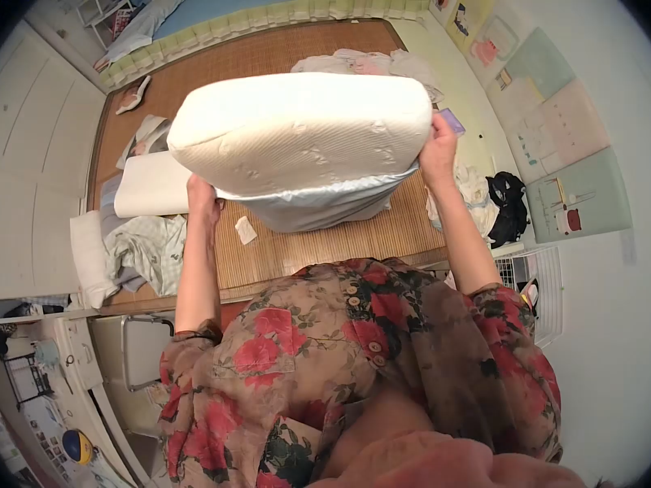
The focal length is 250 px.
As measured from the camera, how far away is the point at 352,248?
3.020 ft

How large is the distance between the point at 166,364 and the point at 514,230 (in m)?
1.158

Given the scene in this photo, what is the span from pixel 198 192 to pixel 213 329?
0.763 feet

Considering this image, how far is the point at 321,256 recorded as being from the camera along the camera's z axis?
0.916 meters

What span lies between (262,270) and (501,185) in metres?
1.048

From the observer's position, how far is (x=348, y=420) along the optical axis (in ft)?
0.496

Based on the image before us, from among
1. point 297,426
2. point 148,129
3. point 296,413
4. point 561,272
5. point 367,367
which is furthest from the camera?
point 148,129

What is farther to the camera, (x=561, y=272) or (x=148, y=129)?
(x=148, y=129)

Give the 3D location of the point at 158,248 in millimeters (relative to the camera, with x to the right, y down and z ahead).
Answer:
(-667, 13, 838)

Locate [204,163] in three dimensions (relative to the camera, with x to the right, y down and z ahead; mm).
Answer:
(-152, -101, 277)

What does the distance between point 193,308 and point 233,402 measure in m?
0.228

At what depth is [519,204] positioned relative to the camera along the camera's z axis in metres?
0.805

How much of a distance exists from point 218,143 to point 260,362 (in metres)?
0.240

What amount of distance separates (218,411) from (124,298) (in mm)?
1121

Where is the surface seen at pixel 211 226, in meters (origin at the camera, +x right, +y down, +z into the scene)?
(-0.202, -0.033, 0.410)

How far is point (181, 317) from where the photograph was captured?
35.7 centimetres

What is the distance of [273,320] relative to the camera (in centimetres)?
25.7

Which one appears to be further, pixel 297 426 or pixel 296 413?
pixel 296 413

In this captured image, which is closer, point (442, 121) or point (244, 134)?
point (244, 134)

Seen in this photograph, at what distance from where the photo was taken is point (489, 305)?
277 mm

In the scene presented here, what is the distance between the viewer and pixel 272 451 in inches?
4.96

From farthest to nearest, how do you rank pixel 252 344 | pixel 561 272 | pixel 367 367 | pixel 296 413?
pixel 561 272 > pixel 252 344 > pixel 367 367 > pixel 296 413

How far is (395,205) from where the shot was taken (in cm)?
93.6
